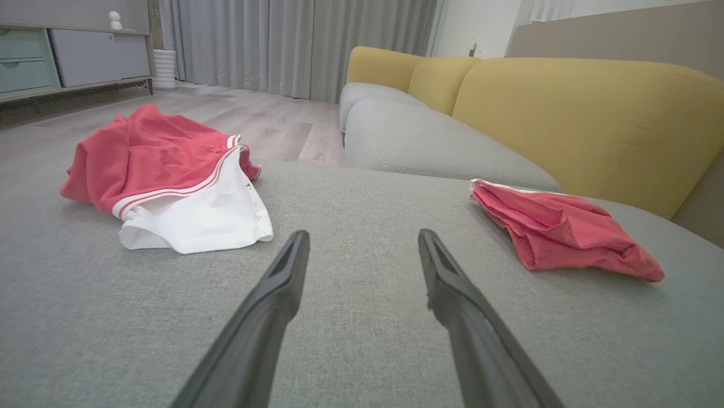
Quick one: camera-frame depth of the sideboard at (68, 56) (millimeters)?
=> 1561 millimeters
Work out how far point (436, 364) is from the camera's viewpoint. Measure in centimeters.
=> 18.2 centimeters
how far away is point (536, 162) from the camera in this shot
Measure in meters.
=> 0.928 meters
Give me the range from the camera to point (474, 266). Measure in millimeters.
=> 265 millimeters
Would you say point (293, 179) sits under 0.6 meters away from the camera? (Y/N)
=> Y
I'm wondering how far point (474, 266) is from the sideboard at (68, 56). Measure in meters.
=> 2.526 meters
